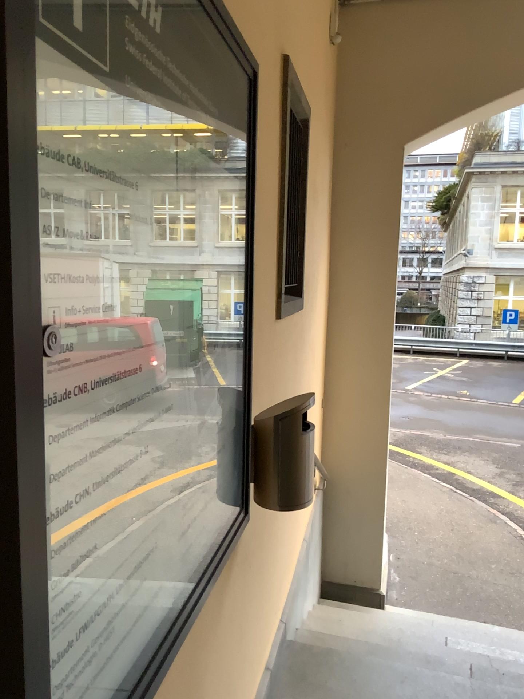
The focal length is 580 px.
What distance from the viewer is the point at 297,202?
2729 mm

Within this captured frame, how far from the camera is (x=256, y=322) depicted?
5.87ft

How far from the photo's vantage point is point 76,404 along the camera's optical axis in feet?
2.18

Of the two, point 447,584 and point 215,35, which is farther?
point 447,584

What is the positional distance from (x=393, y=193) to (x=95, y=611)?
3624mm

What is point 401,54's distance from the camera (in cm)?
377

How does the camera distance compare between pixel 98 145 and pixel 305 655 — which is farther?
pixel 305 655

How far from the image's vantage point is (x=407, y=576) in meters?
4.66

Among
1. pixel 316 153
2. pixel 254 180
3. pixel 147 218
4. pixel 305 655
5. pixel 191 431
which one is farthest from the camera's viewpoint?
pixel 316 153

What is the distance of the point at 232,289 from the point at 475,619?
3.84m

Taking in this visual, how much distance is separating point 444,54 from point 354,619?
350 centimetres

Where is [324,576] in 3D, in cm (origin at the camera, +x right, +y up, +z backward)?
(46, -169, -416)

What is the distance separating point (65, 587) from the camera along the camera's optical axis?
65cm

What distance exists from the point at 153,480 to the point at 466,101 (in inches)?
142

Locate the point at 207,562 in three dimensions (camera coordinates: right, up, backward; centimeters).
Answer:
(-11, -45, -118)

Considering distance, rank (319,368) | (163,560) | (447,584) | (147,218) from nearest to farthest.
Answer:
(147,218) < (163,560) < (319,368) < (447,584)

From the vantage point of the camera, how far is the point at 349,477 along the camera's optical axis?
414cm

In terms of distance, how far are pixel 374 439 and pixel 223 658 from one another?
271 cm

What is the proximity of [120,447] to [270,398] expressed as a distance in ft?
4.22

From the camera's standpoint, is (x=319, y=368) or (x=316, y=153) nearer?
(x=316, y=153)

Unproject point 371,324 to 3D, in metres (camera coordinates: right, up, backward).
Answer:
(0.77, 0.12, -4.01)

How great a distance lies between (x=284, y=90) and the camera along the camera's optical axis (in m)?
1.90

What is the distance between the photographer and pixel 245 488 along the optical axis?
1568 mm
